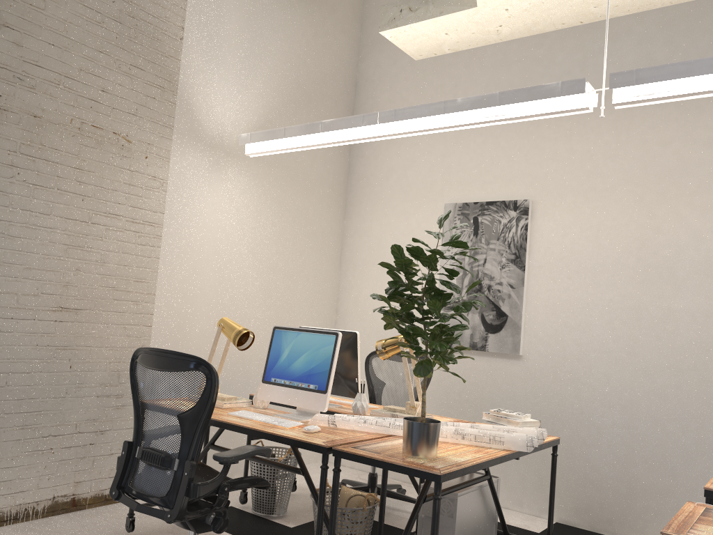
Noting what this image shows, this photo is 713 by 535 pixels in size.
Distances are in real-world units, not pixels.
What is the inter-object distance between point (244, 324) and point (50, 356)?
1522 mm

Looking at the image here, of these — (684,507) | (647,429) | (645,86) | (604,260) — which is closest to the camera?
(684,507)

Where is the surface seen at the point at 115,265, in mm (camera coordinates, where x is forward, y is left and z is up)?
(3927, 1530, 76)

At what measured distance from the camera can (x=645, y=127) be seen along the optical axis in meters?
4.31

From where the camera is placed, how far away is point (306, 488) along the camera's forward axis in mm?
4683

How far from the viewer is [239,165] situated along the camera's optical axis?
15.5ft

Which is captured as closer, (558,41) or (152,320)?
(152,320)

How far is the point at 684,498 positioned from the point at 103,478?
368 cm

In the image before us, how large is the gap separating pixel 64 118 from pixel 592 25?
3.73 metres

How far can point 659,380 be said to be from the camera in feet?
13.4

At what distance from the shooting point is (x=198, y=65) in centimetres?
441

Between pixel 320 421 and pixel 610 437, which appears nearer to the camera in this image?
pixel 320 421

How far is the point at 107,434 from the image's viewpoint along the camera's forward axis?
391 centimetres

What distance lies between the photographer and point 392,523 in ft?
13.2

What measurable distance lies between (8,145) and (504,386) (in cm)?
366

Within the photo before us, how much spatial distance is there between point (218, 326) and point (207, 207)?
1.26m

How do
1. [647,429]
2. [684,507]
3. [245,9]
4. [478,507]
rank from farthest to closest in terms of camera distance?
[245,9]
[647,429]
[478,507]
[684,507]

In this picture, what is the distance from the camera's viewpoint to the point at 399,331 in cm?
255

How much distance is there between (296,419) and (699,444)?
102 inches

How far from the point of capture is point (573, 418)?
438 cm

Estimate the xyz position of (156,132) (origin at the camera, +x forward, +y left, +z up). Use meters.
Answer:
(4.14, 1.34, 0.97)

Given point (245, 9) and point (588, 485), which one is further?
point (245, 9)

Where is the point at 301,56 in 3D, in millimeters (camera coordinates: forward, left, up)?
(5280, 467, 1883)
